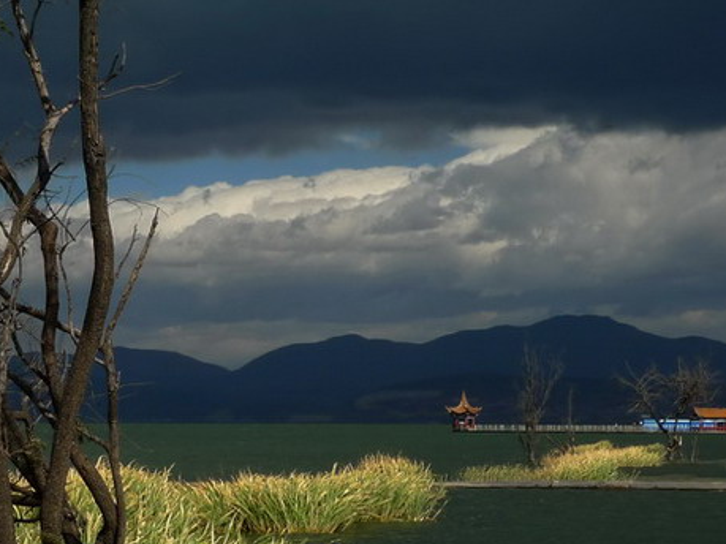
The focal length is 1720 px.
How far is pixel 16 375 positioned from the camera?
17.3 m

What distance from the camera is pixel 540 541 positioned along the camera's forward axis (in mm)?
41535

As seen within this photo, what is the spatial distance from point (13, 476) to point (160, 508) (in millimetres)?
7400

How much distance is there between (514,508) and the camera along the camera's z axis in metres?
54.1

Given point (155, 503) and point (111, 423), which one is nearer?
point (111, 423)

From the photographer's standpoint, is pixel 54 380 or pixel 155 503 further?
pixel 155 503

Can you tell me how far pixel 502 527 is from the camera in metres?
46.0

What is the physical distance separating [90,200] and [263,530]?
26.3m

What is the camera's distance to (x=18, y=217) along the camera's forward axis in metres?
15.4

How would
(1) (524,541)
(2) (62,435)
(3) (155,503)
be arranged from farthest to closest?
(1) (524,541) → (3) (155,503) → (2) (62,435)

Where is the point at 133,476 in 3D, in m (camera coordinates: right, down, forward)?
(-4.65, 4.16, 34.55)

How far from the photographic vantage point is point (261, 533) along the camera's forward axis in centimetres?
4056

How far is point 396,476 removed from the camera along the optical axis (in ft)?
160

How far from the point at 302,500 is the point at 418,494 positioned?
23.2ft

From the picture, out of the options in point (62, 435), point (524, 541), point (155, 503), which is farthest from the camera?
point (524, 541)

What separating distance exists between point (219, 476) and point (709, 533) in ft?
122

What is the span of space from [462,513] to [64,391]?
3598cm

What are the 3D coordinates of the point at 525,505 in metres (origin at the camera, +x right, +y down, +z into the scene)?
(5.21, 7.50, 55.72)

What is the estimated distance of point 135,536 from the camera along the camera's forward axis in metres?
21.3

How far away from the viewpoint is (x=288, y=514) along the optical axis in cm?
4133

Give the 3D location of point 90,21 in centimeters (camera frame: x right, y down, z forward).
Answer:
(-244, -226, 1529)

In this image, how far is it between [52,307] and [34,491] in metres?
2.18
